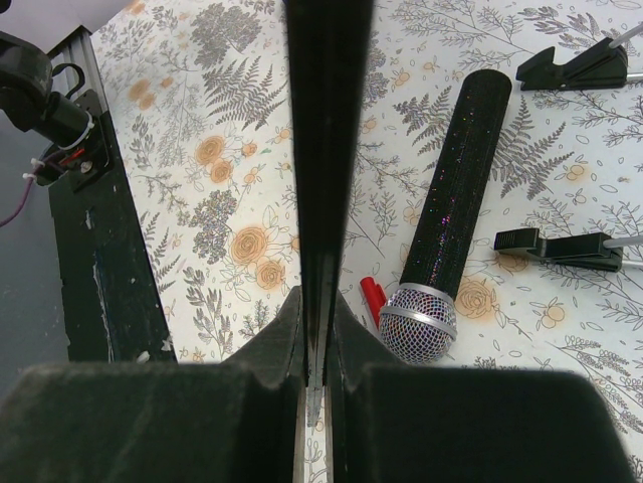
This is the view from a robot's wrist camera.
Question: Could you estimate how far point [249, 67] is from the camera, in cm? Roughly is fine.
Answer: 49 cm

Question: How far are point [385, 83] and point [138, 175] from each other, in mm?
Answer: 318 mm

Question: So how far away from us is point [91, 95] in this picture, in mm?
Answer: 611 mm

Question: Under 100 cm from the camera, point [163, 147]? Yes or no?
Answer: yes

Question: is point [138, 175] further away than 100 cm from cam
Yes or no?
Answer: no

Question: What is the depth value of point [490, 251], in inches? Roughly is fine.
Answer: 11 in

